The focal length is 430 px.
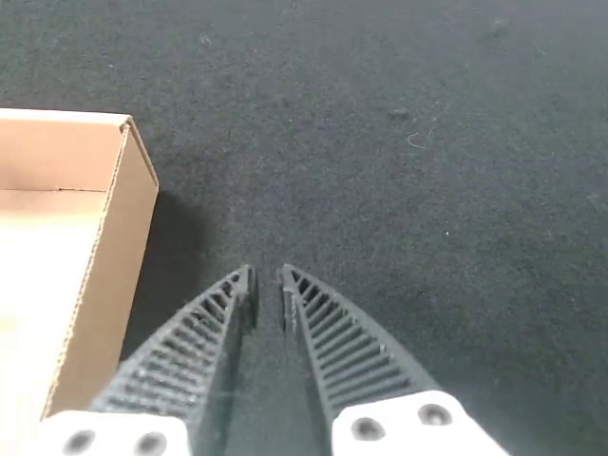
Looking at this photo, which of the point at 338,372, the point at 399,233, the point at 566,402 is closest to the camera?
the point at 338,372

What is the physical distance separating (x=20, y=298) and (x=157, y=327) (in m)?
0.062

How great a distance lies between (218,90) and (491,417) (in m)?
0.216

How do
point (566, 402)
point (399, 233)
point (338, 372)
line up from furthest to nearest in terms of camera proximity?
point (399, 233) → point (566, 402) → point (338, 372)

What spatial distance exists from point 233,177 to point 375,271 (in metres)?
0.088

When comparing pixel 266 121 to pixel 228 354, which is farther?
pixel 266 121

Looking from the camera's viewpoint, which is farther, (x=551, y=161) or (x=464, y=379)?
(x=551, y=161)

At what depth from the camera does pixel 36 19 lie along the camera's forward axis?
293mm

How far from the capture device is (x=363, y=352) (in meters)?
0.096

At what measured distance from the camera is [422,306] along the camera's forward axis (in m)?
0.190

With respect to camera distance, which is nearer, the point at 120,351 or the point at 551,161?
the point at 120,351

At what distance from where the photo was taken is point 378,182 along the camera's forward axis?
0.224 metres

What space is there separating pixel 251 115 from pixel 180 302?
11.6 cm

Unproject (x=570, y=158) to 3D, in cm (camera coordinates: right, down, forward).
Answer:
(14.8, -3.5, 23.4)

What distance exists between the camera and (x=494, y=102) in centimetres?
25.6

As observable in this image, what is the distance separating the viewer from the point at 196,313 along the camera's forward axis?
0.356 ft

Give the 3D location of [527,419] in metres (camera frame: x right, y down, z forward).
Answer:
(0.089, 0.076, 0.167)

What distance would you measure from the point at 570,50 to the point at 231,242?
0.254 m

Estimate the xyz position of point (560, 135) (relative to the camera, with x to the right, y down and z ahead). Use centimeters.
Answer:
(14.7, -4.9, 24.3)

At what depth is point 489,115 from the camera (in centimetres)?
25.0

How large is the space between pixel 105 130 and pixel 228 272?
0.260 ft

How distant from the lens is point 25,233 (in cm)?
20.3

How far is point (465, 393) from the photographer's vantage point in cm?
17.1
